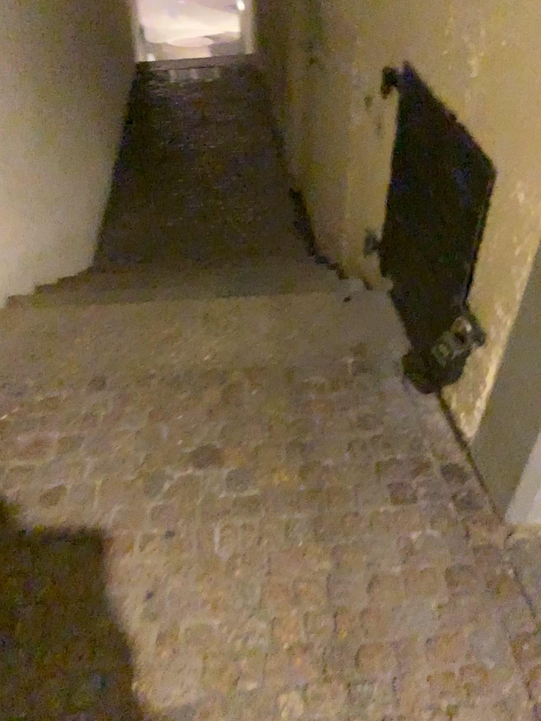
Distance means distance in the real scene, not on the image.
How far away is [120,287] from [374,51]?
1.16 metres

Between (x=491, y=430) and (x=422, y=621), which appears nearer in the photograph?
(x=422, y=621)

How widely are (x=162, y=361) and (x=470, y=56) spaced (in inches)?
42.5

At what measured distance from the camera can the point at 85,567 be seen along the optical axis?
1.32m

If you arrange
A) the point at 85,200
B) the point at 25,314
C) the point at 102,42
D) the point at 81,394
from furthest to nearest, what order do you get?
the point at 102,42
the point at 85,200
the point at 25,314
the point at 81,394

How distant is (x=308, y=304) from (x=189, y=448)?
0.65 meters

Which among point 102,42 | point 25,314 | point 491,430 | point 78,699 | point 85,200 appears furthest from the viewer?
point 102,42

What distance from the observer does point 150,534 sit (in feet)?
4.51

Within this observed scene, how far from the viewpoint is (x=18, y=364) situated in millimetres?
1801

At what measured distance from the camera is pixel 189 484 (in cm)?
147

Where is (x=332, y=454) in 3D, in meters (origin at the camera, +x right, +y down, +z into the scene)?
(0.15, 0.23, 1.53)

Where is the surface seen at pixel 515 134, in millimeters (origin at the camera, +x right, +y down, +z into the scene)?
(437, -403, 1117)

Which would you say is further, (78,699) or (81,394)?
(81,394)

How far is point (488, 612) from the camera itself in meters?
1.22

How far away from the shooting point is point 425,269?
171 centimetres

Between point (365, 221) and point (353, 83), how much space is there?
1.65 feet

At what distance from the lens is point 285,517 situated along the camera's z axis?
140 cm

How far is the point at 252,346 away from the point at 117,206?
9.49 feet

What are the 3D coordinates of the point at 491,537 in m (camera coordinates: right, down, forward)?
(0.47, 0.37, 1.33)

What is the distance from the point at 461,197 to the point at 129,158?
13.3 feet

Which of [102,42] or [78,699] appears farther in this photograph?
[102,42]

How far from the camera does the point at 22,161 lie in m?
2.51

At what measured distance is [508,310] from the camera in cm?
117
